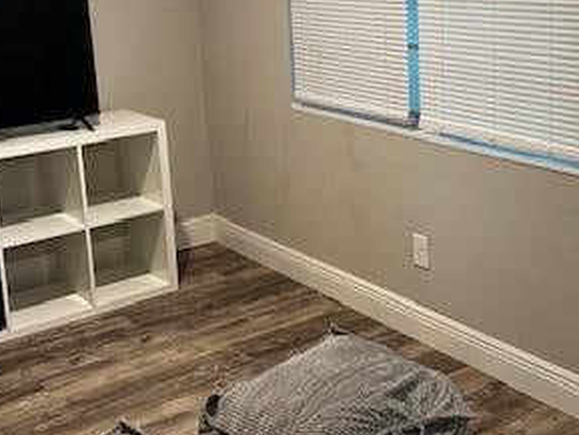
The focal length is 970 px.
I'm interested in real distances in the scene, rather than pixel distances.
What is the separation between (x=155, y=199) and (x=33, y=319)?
2.32 ft

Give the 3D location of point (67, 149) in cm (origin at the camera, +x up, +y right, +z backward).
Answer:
(29, -92, -407)

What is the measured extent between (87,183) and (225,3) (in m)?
1.06

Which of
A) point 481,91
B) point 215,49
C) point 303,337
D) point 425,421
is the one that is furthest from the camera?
point 215,49

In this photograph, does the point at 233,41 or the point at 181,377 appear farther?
the point at 233,41

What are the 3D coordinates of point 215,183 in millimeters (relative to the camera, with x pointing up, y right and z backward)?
(177, -374, -4960)

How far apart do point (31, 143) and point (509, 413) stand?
211cm

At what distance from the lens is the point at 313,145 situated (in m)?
4.14

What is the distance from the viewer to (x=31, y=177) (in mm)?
4348

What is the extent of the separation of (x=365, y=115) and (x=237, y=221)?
1230mm

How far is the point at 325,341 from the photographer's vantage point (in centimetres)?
306

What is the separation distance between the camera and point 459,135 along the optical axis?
337cm

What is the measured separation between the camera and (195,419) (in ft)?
10.9

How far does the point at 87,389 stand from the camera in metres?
3.57

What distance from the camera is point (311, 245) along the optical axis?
4320 mm

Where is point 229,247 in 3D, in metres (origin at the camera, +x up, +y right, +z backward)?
(-0.15, -0.30, -4.93)

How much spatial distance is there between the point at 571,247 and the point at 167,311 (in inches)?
73.5

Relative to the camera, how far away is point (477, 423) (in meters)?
3.13

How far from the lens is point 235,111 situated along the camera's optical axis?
464 centimetres

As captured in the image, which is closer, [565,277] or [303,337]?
[565,277]

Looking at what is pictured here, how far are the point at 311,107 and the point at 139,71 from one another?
0.95 meters

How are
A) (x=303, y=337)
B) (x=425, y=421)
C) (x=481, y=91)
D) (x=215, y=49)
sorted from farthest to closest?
1. (x=215, y=49)
2. (x=303, y=337)
3. (x=481, y=91)
4. (x=425, y=421)
